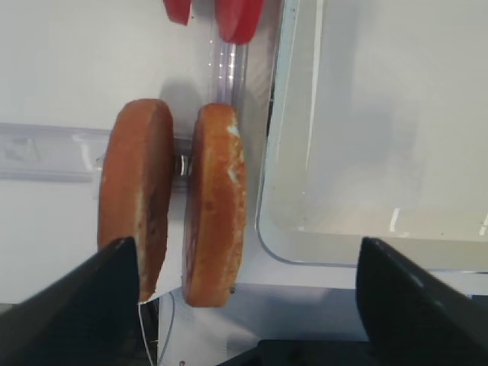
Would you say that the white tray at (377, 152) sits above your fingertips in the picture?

Yes.

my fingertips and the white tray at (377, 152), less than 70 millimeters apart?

No.

